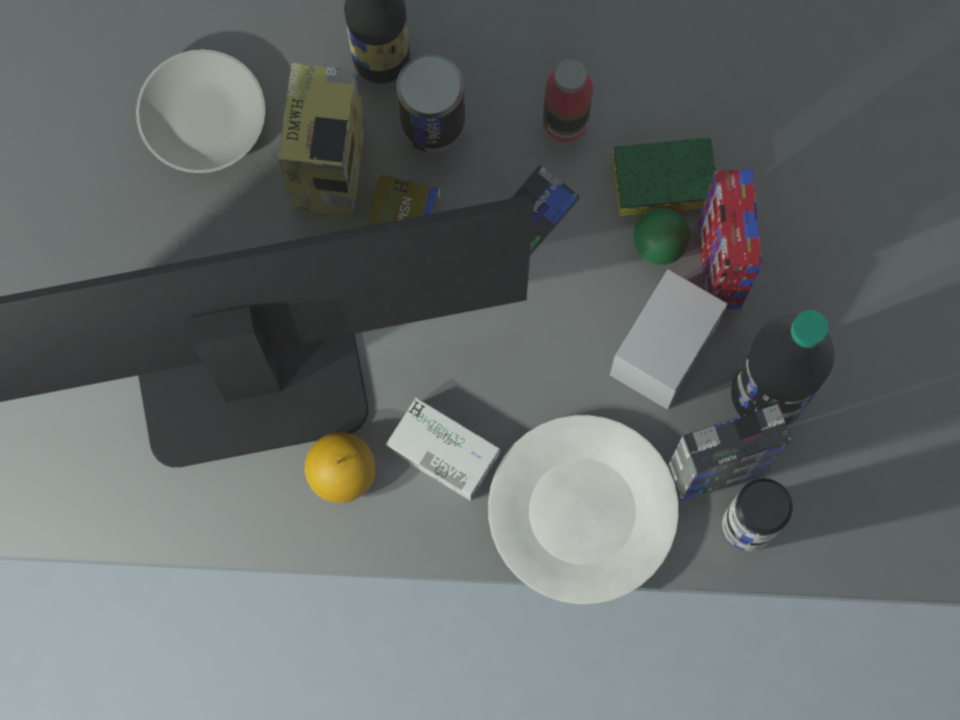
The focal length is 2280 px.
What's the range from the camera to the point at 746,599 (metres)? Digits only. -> 3.11
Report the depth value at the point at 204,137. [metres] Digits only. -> 2.34
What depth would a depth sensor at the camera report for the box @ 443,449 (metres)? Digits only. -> 2.24
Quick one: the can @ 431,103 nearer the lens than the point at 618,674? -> yes
